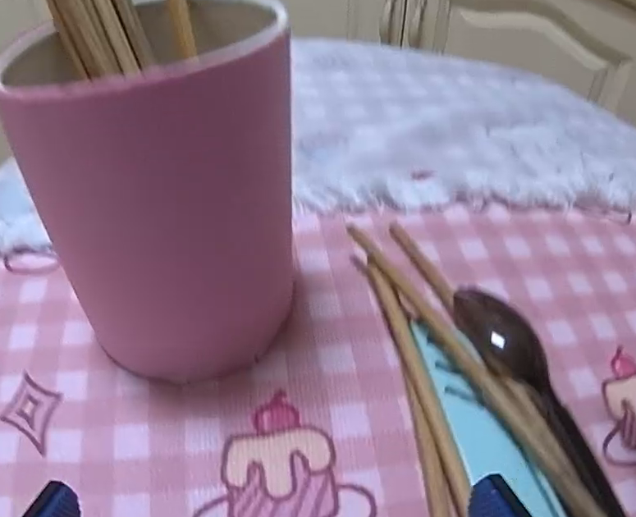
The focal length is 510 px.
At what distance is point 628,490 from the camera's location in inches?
5.68

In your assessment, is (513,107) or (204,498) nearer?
(204,498)

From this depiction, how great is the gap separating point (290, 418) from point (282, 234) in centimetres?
6.0

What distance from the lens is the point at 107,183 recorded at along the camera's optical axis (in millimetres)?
109

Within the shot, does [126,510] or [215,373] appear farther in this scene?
[215,373]

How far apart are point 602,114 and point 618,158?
0.070 metres

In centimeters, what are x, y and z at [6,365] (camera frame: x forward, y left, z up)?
(16.5, 12.0, -3.8)

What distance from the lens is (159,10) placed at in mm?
148

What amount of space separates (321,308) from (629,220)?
0.195 m

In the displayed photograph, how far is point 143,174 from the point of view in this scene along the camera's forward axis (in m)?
0.109

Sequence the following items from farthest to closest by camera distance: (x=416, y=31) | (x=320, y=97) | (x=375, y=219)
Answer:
(x=416, y=31), (x=320, y=97), (x=375, y=219)

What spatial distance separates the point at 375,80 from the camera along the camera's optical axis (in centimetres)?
33.4

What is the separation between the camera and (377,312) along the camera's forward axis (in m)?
0.194

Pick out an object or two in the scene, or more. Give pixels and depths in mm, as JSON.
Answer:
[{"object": "pink cup", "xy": [170, 190], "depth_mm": 114}, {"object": "light blue knife", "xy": [498, 453], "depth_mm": 150}, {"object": "dark spork", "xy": [506, 342], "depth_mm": 171}]

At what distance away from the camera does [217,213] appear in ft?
0.414

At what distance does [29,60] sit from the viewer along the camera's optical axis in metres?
0.125

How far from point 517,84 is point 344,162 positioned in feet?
0.635

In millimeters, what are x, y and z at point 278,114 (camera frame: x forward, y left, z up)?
(128, 10, 38)
